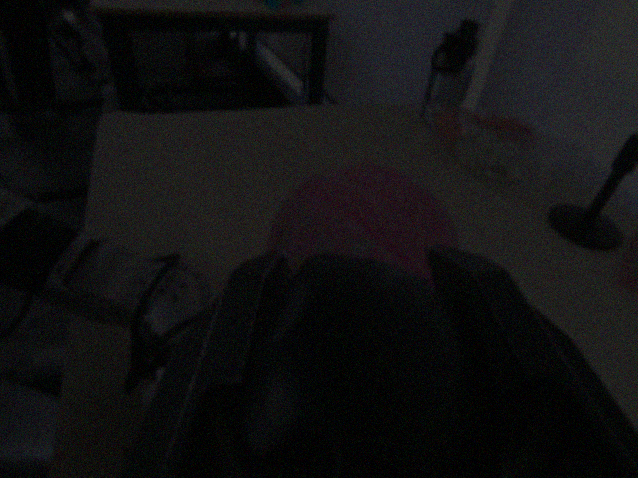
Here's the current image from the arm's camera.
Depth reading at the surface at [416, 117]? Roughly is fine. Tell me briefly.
869 mm, roughly.

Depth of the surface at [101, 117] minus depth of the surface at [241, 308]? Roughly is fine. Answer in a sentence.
I'd say 664 mm.

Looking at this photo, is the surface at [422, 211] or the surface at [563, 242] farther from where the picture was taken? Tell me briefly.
the surface at [563, 242]

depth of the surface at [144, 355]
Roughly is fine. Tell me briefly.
About 268 mm.

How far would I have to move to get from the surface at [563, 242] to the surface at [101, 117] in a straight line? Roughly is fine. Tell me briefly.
~826 mm

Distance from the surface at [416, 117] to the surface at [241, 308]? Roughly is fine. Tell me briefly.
Best guess: 878 mm.

